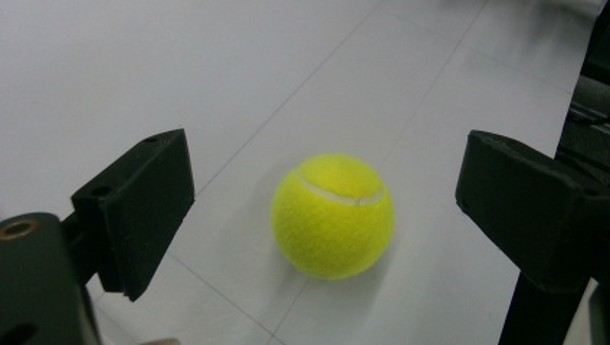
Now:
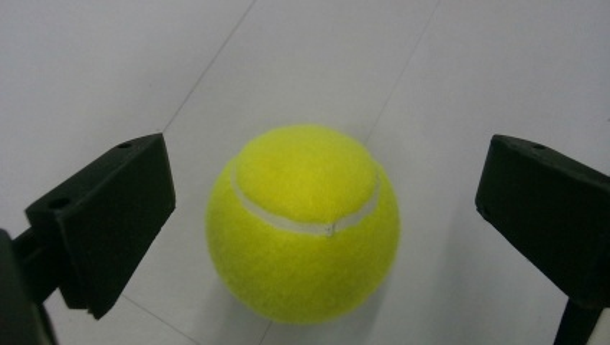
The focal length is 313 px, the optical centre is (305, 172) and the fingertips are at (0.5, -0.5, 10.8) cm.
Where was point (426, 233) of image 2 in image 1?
[415, 234]
